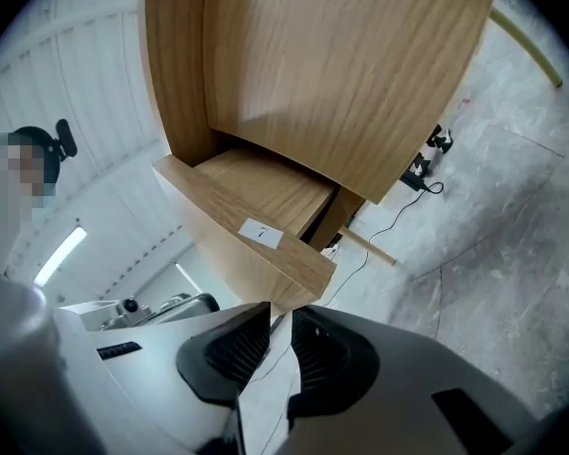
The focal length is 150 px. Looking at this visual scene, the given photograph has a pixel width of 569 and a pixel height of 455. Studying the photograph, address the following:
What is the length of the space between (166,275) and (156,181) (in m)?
1.926

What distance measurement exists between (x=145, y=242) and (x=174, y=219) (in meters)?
0.746

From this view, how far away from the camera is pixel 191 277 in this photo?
2.689 metres

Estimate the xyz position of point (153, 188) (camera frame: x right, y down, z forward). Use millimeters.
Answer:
(-2155, -657, 1969)

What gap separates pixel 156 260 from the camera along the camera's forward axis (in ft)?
8.248

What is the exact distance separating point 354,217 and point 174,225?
11.517 ft

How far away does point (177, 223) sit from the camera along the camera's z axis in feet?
9.257

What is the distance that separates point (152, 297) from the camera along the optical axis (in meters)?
2.282

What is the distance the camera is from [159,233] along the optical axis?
2515mm

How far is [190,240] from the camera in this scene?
2966 millimetres

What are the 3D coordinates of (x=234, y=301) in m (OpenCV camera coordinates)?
(-0.959, 1.414, 2.616)

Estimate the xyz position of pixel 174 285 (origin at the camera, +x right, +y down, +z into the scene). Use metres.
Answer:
(-2.242, 1.175, 2.529)

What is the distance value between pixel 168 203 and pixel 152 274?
1504 millimetres

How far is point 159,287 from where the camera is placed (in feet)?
7.965

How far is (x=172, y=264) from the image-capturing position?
2744 millimetres

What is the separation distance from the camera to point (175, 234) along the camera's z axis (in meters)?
2.882
